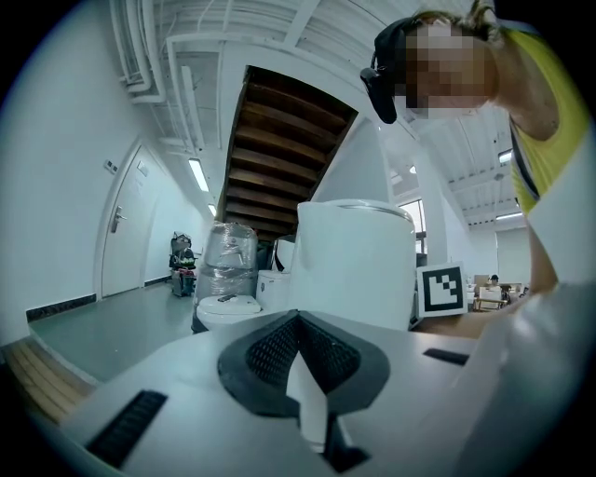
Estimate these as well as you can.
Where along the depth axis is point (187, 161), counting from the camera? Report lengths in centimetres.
About 230.9 centimetres from the camera.
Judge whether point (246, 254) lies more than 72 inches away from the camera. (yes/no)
no
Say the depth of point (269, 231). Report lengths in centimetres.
Estimated at 258.1 centimetres.
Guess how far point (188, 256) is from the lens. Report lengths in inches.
I'd say 114.1 inches.
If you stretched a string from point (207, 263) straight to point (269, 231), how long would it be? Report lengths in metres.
~1.498 metres
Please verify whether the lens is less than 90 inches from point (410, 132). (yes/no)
yes
